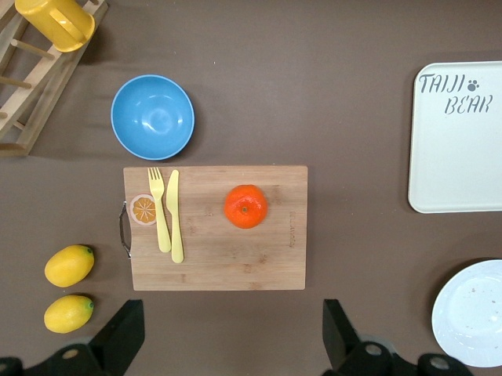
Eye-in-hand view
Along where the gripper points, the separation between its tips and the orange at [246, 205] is 33cm.
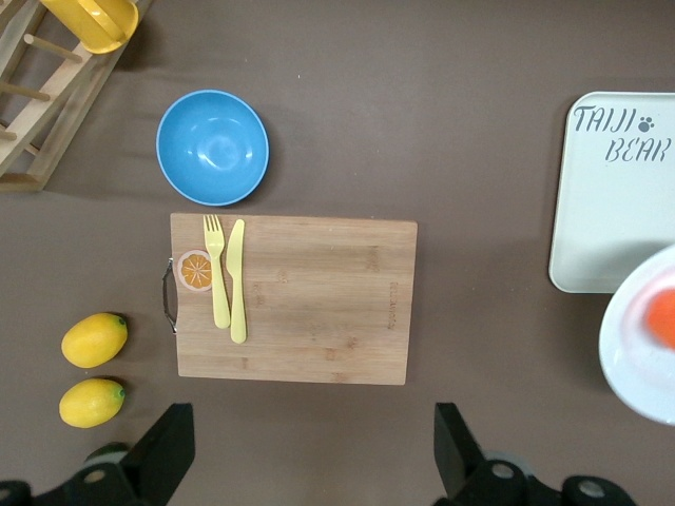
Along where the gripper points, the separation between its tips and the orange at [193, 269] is 39cm.
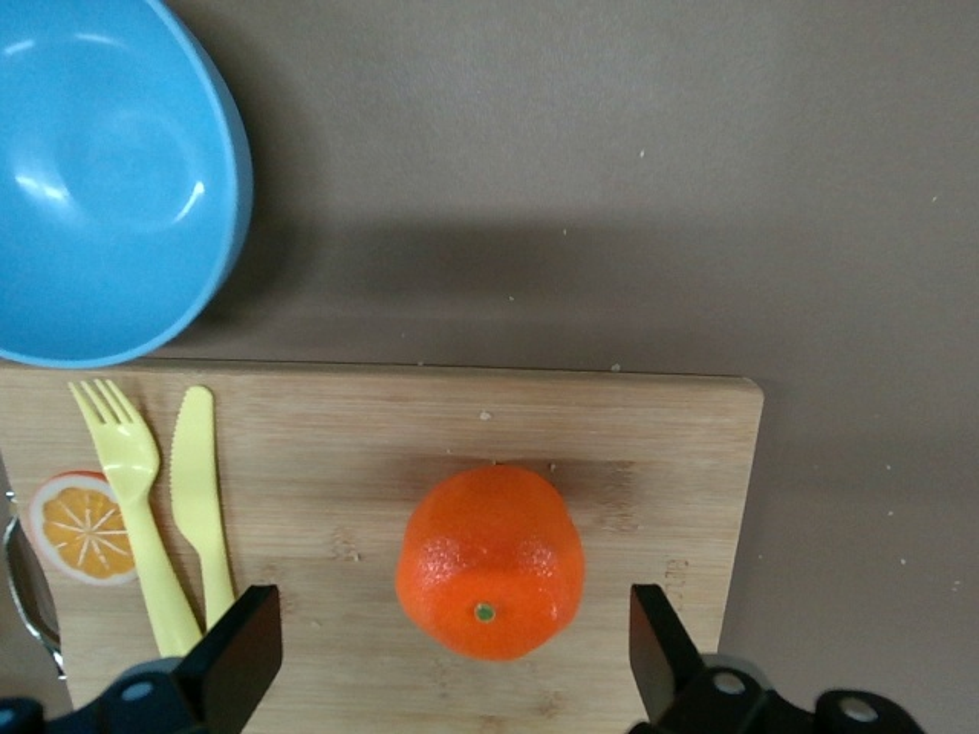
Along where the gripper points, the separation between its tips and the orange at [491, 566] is 4cm.
